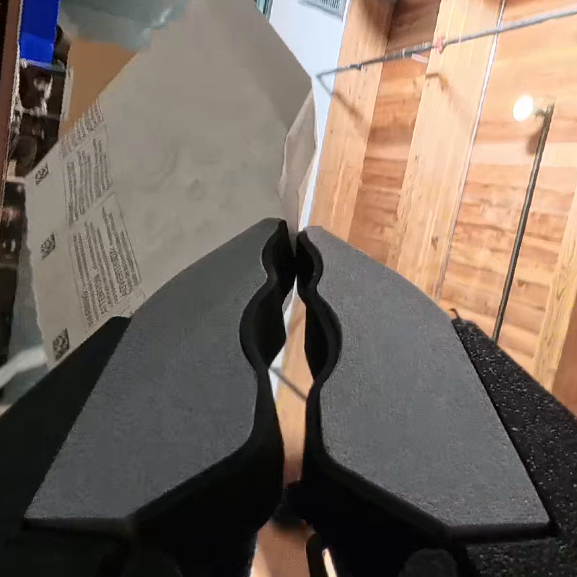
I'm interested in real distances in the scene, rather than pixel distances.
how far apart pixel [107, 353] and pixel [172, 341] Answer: Around 1.0 cm.
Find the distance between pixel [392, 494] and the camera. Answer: Around 6.7 cm.
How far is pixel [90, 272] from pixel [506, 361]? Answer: Around 16.7 cm.
